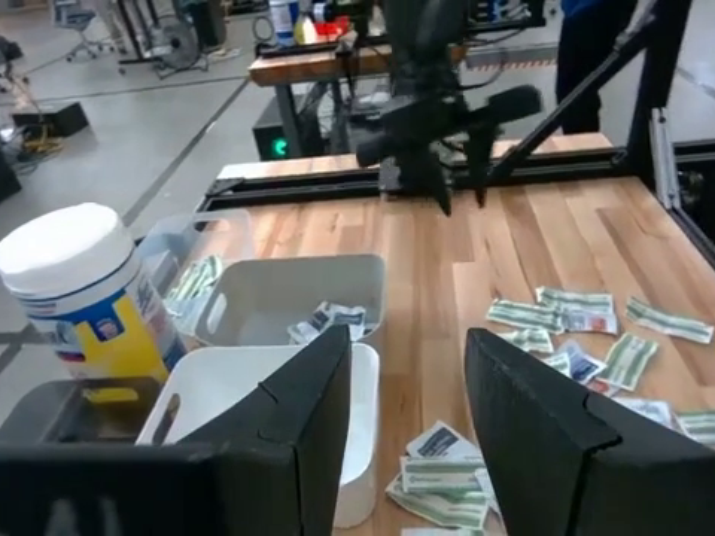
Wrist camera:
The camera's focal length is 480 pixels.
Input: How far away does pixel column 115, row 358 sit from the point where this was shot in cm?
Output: 44.5 centimetres.
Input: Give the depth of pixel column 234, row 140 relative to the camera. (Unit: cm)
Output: 346.4 centimetres.
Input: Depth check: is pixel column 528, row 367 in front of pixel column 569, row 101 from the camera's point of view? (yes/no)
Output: Yes.
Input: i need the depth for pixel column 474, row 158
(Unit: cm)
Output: 46.0 centimetres.
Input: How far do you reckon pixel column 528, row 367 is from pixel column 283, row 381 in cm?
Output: 4.2 centimetres.
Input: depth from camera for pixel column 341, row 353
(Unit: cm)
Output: 9.1 centimetres.
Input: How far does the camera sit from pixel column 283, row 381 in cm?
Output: 7.7 centimetres.
